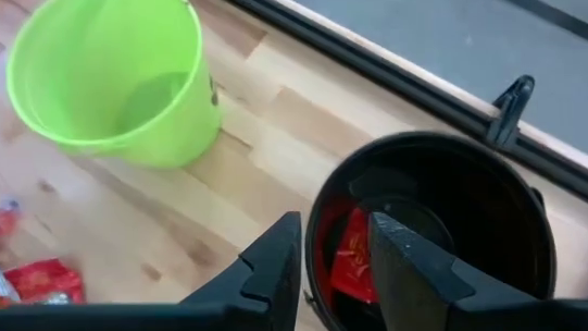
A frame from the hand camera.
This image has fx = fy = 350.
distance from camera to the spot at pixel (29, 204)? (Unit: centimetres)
36.0cm.
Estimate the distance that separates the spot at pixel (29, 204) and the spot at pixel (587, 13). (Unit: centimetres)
About 180.5cm, straight-line.
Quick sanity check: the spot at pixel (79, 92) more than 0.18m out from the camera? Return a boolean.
true
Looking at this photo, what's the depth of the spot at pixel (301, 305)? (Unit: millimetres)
It's about 309mm away.
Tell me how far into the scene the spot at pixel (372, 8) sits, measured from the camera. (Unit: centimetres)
About 139.2cm.
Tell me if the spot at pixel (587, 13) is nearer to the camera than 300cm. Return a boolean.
true
